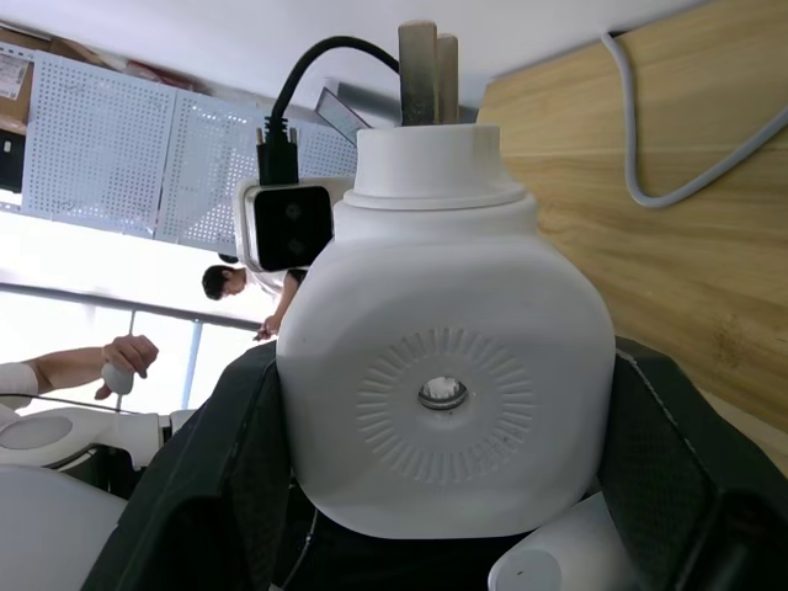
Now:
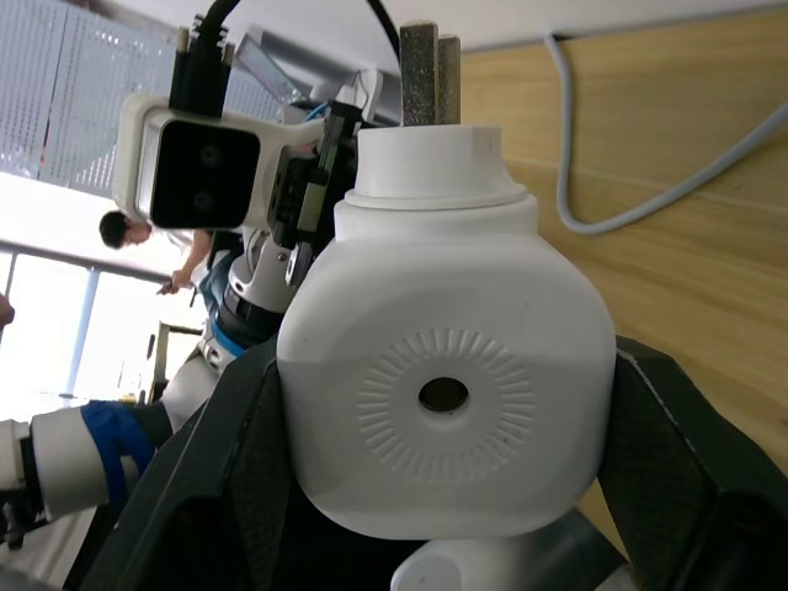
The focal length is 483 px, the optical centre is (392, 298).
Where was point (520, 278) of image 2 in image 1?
moved
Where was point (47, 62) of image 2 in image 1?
[160, 138]
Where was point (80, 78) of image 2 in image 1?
[186, 148]
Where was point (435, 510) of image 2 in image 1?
moved
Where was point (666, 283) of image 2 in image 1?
[747, 238]
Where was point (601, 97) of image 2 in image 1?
[661, 79]
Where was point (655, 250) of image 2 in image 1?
[731, 209]
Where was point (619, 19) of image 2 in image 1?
[671, 2]
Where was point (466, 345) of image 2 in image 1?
moved
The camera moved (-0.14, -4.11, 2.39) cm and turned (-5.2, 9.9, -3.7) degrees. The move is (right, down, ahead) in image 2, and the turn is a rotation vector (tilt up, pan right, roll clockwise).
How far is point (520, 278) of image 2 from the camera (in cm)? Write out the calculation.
Match in image 1: it moved, so can't triangulate
Depth by eye ≈ 7.3 cm
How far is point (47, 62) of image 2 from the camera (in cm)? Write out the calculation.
Match in image 1: (160, 138)
Lens distortion: too large to triangulate
Depth by eye ≈ 116.2 cm
